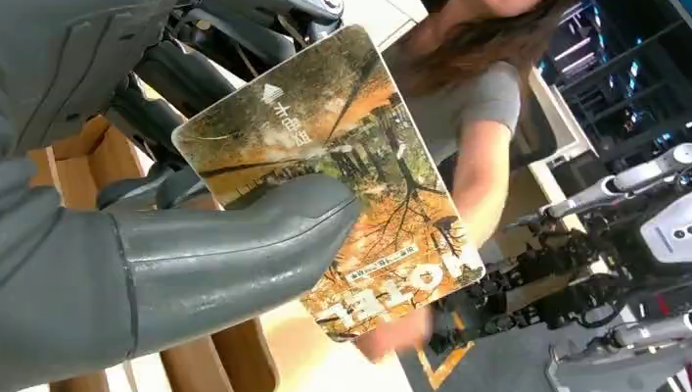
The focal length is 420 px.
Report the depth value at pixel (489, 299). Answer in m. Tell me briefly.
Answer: Depth: 1.76 meters.
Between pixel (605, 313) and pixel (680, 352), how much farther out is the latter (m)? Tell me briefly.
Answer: by 0.30 meters
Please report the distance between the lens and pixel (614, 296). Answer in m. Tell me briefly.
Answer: Close to 1.41 meters.
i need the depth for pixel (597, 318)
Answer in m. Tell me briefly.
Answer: Estimated at 1.48 meters.
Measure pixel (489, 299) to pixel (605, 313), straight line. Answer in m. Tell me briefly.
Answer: About 0.42 meters.
